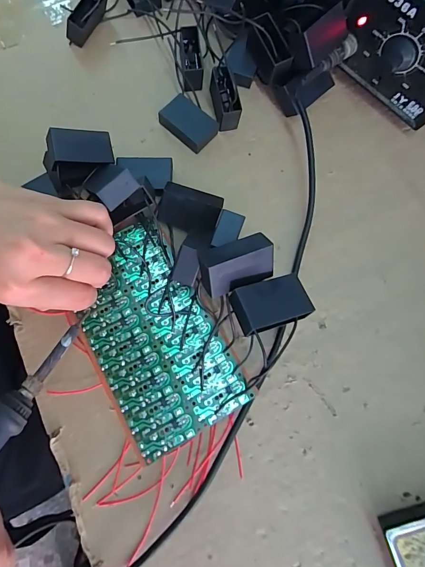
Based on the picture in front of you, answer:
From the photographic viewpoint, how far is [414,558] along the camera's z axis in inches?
10.35

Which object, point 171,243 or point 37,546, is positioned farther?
point 37,546

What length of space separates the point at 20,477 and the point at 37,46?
1.464ft

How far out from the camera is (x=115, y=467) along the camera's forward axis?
0.859ft

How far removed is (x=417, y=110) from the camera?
0.971 ft

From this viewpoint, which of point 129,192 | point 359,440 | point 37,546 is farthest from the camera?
point 37,546

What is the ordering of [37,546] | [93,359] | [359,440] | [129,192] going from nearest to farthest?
1. [129,192]
2. [93,359]
3. [359,440]
4. [37,546]

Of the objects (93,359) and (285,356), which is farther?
(285,356)

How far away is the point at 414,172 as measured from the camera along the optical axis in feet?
1.042

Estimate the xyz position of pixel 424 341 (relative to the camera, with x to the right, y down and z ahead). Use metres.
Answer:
(0.160, 0.041, 0.297)

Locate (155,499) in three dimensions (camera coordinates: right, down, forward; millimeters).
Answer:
(-43, 148, 262)

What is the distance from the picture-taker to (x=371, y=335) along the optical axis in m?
0.296

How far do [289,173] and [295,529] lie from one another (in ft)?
0.877

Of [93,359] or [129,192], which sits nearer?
[129,192]

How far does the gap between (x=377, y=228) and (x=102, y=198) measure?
22.9 cm

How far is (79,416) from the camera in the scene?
0.868ft

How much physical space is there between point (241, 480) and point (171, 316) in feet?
0.407

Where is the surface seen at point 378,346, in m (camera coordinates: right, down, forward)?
(0.126, 0.045, 0.295)

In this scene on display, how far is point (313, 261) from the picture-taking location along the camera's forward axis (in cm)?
29.7

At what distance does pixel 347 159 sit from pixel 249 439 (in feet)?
0.810

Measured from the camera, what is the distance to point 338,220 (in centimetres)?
30.4

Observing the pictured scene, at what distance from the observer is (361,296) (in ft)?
0.977

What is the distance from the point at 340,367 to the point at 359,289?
6.3 cm
